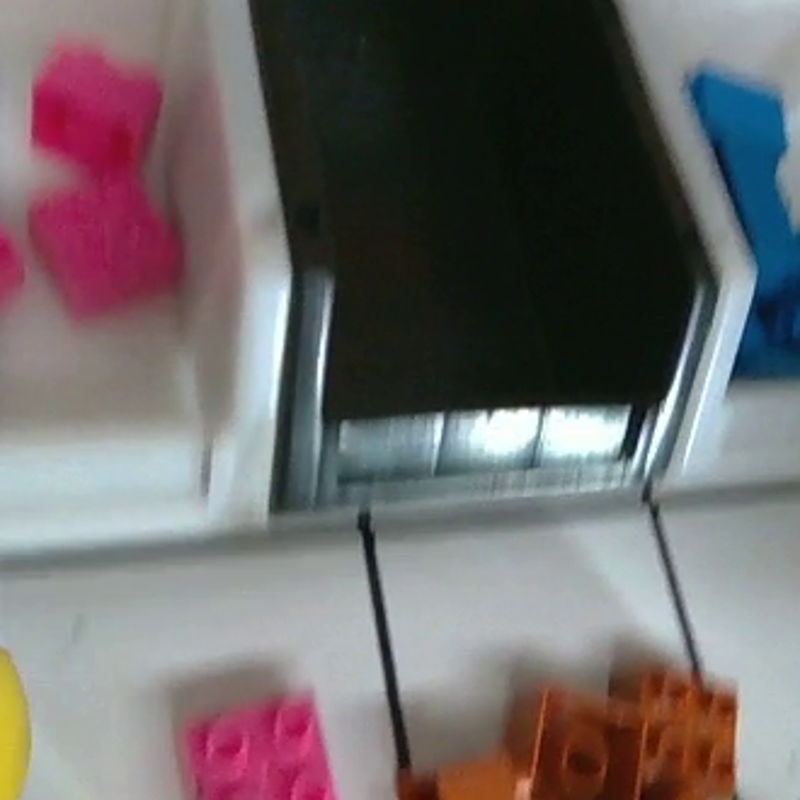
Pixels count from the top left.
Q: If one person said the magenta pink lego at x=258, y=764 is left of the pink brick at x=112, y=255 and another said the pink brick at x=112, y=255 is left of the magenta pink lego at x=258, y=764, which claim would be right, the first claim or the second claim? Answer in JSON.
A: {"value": "the second claim"}
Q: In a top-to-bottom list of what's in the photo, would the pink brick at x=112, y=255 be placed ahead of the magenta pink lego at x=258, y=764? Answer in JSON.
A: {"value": "yes"}
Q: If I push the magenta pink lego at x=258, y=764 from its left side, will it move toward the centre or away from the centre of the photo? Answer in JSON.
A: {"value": "toward the centre"}
